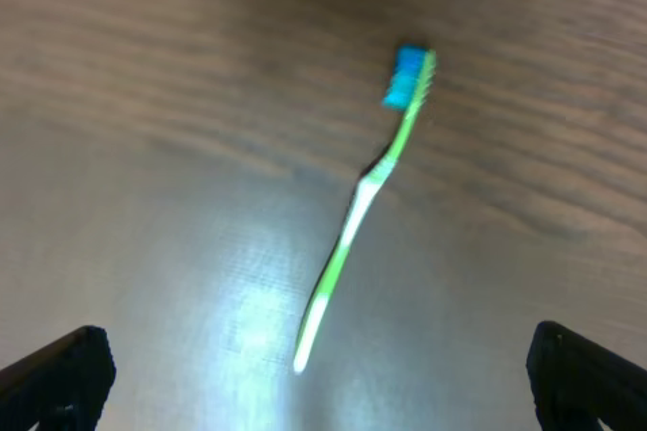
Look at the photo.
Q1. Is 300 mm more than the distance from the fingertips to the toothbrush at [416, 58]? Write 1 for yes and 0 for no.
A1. 1

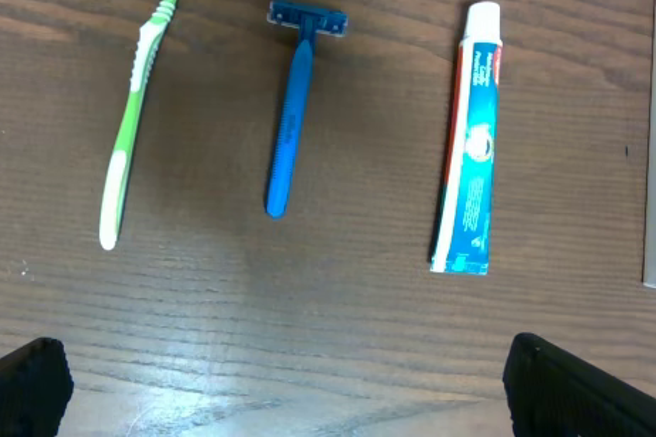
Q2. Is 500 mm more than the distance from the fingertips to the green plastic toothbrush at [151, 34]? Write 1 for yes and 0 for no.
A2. 1

